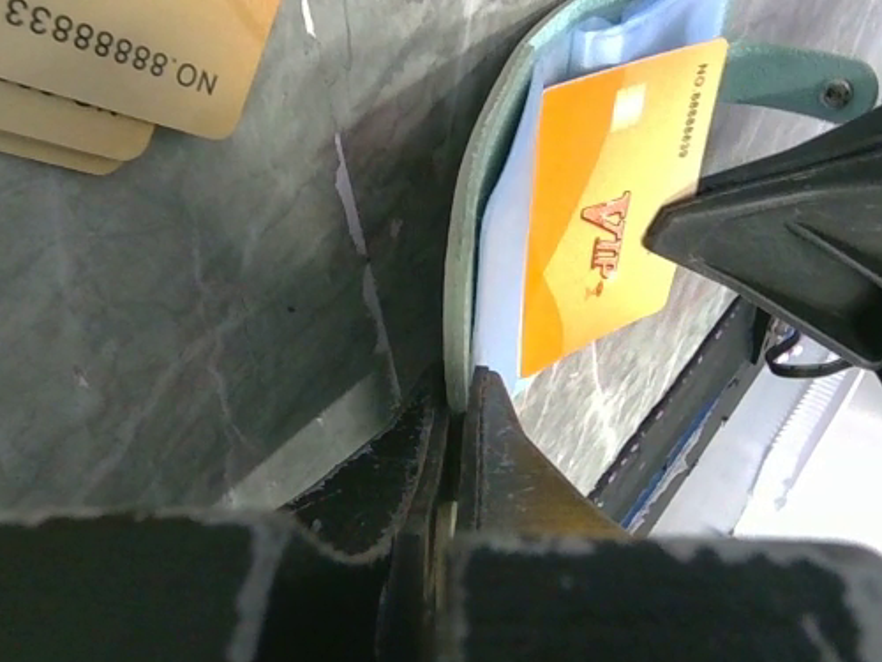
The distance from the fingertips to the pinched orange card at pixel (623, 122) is 3 inches.
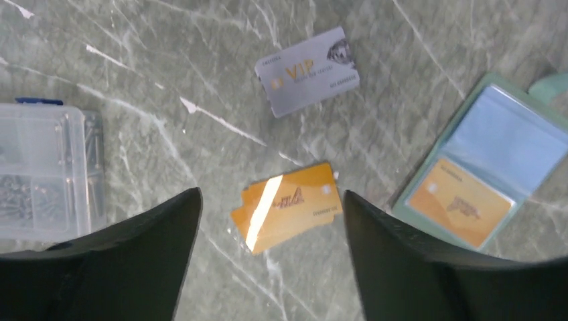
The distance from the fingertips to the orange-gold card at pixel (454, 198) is 9 inches.
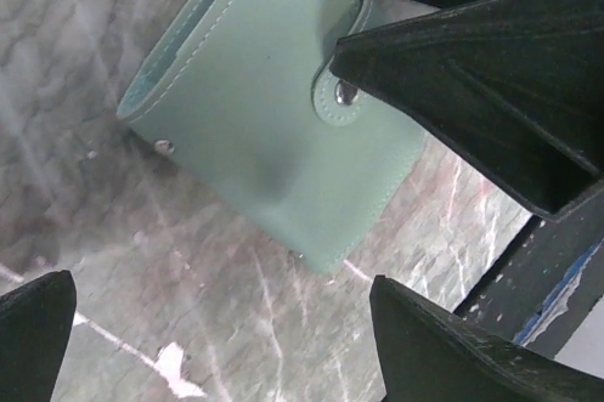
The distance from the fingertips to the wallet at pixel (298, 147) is 2 inches.
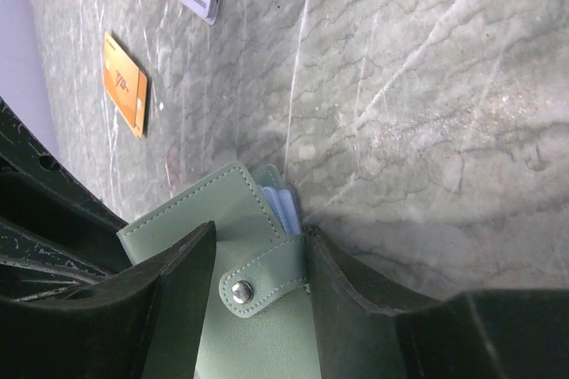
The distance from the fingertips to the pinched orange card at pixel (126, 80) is 9 inches.
